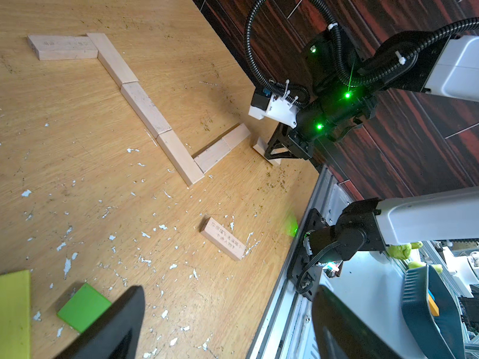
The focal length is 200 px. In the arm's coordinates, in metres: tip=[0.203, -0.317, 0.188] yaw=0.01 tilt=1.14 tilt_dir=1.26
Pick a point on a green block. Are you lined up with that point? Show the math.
Green block: pixel (88, 304)
Spot straight below the gripper: (130, 309)
Error right in the image: about -0.042 m
Error up in the image: about 0.003 m
Image right, in the arm's axes = (cos(yaw), sin(yaw)) = (cos(0.01), sin(0.01)) = (1.000, 0.010)
Image up, in the arm's axes = (-sin(yaw), cos(yaw)) = (-0.010, 1.000)
Move = error right * image right + error up * image up = -0.042 * (1.000, 0.010) + 0.003 * (-0.010, 1.000) = (-0.042, 0.003) m
New position = tip + move = (0.203, -0.317) + (-0.042, 0.003) = (0.161, -0.314) m
Distance to move = sqrt((-0.042)^2 + 0.003^2) = 0.042 m
Lined up (within 0.02 m)? 0.042 >= 0.02, so no
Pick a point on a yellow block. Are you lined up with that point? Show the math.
Yellow block: pixel (2, 320)
Spot straight below the gripper: (130, 309)
Error right in the image: about -0.097 m
Error up in the image: about -0.009 m
Image right, in the arm's axes = (cos(yaw), sin(yaw)) = (cos(0.01), sin(0.01)) = (1.000, 0.010)
Image up, in the arm's axes = (-sin(yaw), cos(yaw)) = (-0.010, 1.000)
Move = error right * image right + error up * image up = -0.097 * (1.000, 0.010) + (-0.009) * (-0.010, 1.000) = (-0.097, -0.010) m
New position = tip + move = (0.203, -0.317) + (-0.097, -0.010) = (0.106, -0.327) m
Distance to move = sqrt((-0.097)^2 + (-0.010)^2) = 0.098 m
Lined up (within 0.02 m)? 0.098 >= 0.02, so no
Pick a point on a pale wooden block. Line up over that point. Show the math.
Pale wooden block: pixel (52, 48)
Spot straight below the gripper: (130, 309)
Error right in the image: about -0.172 m
Error up in the image: about 0.277 m
Image right, in the arm's axes = (cos(yaw), sin(yaw)) = (cos(0.01), sin(0.01)) = (1.000, 0.010)
Image up, in the arm's axes = (-sin(yaw), cos(yaw)) = (-0.010, 1.000)
Move = error right * image right + error up * image up = -0.172 * (1.000, 0.010) + 0.277 * (-0.010, 1.000) = (-0.175, 0.275) m
New position = tip + move = (0.203, -0.317) + (-0.175, 0.275) = (0.028, -0.042) m
Distance to move = sqrt((-0.175)^2 + 0.275^2) = 0.326 m
Lined up before moving (within 0.02 m)? 0.326 >= 0.02, so no
